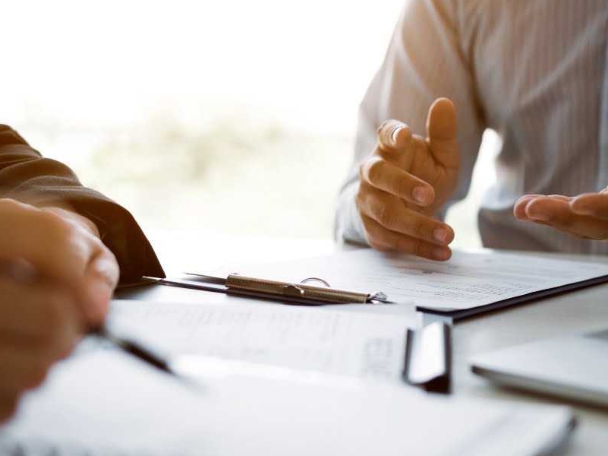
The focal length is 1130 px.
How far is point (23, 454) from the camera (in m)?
0.451
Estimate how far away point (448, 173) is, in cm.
99.8
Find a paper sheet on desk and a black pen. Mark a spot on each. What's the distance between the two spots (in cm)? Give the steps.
Paper sheet on desk: at (438, 276), depth ≈ 81.9 cm
Black pen: at (133, 349), depth ≈ 53.1 cm
Difference in the image plane ≈ 16.4 cm
Depth difference = 81.9 − 53.1 = 28.8 cm
Distance = √(difference in the image plane² + depth difference²) = √(16.4² + 28.8²) = 33.1 cm
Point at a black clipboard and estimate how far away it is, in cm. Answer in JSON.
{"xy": [370, 298], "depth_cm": 71.5}
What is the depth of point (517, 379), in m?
0.557
